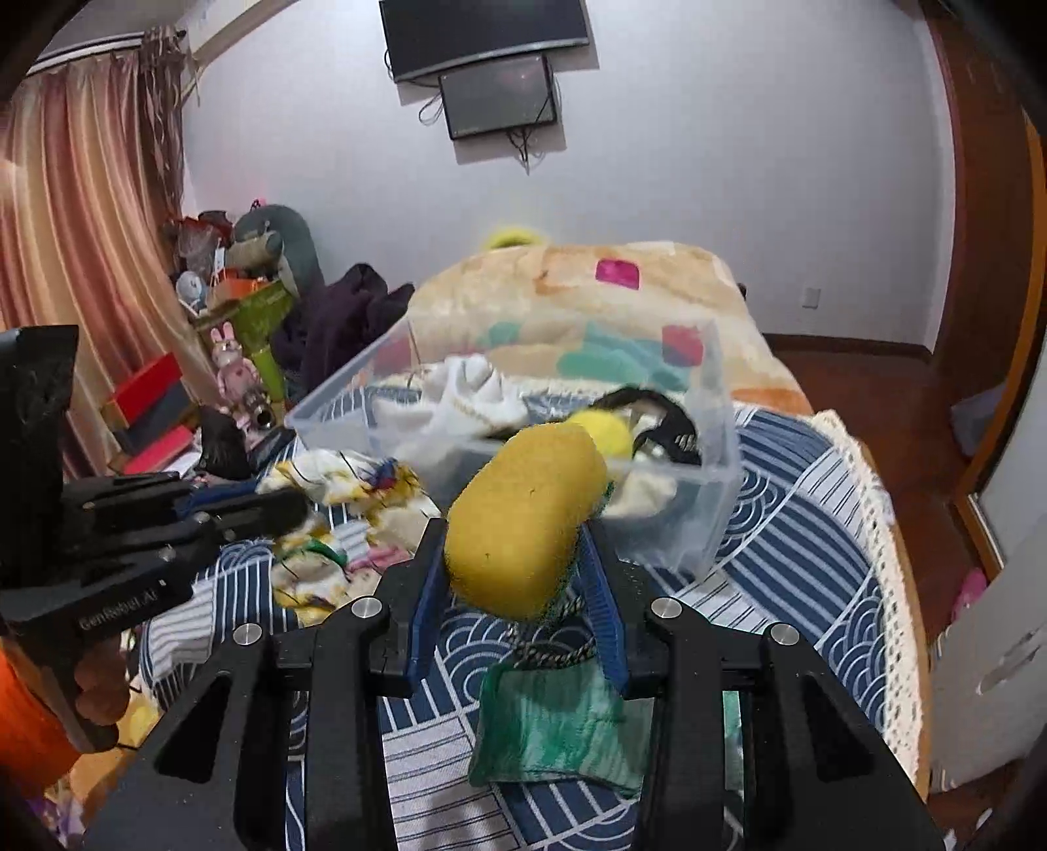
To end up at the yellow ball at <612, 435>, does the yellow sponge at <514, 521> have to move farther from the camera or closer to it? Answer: farther
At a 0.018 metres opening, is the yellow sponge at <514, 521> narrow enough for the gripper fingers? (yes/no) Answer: no
